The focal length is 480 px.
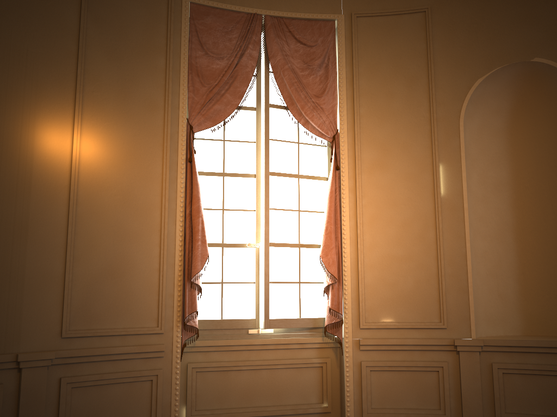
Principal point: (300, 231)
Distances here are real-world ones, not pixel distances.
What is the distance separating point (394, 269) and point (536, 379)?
1.34 m

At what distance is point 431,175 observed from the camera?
409cm

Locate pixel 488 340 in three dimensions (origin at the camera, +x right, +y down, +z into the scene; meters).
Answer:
(1.46, 0.86, 3.76)

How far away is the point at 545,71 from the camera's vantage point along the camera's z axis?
4.00 m

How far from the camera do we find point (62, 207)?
338 centimetres

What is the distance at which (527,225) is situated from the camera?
4.22 m

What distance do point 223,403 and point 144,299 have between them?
110cm

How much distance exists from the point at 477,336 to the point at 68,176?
3.37 meters

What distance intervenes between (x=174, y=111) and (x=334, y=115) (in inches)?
53.8

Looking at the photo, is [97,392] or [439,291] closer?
[97,392]

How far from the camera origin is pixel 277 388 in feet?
13.3

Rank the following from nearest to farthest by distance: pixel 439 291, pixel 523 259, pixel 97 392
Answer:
pixel 97 392
pixel 439 291
pixel 523 259

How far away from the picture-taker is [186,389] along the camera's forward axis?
12.8ft

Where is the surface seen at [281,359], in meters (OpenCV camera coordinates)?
(-0.16, 1.10, 4.09)

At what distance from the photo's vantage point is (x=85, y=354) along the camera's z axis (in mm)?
3312

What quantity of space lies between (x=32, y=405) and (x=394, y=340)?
8.56 ft

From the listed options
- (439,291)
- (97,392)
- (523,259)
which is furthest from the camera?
(523,259)

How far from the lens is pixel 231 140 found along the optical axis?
4.26m

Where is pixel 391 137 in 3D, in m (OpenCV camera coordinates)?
(0.79, -0.81, 4.19)

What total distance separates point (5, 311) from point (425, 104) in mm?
3551

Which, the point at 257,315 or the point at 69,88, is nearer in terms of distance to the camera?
the point at 69,88

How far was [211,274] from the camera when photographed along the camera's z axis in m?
4.07

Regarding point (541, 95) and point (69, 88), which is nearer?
point (69, 88)
